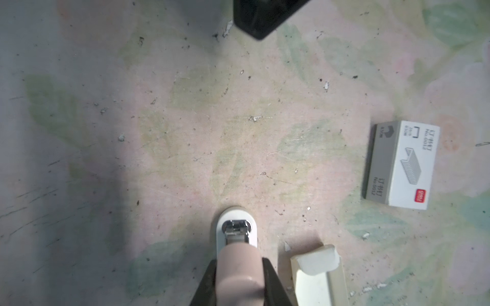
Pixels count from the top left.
Query: the red square less than 6 cm from the end effector fingertips
Result: No.
